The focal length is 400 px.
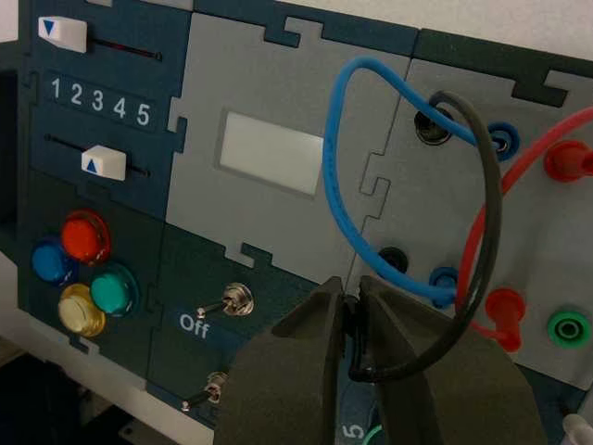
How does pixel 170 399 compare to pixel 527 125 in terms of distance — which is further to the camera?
pixel 170 399

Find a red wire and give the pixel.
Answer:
(506,176)

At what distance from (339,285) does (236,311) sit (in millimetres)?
77

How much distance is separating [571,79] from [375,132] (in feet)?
0.22

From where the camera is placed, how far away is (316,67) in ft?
0.51

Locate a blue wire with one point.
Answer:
(331, 167)

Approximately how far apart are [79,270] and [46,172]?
2.29 inches

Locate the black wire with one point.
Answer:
(488, 223)

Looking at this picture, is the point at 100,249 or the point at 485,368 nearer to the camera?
the point at 485,368

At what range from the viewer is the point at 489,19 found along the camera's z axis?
0.423 feet

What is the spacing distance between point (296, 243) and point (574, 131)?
112 mm

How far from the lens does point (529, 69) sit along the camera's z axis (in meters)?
0.12

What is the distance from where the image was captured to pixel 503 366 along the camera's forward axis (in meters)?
0.07

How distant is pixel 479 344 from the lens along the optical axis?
79mm

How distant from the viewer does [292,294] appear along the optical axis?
182 mm

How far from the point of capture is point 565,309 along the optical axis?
0.440 feet

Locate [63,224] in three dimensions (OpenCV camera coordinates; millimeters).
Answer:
(-134, 1, 237)

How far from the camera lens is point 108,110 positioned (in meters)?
0.20

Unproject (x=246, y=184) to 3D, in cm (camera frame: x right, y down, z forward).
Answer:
(-2.2, -1.7, 18.0)

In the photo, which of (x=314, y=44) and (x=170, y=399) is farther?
(x=170, y=399)
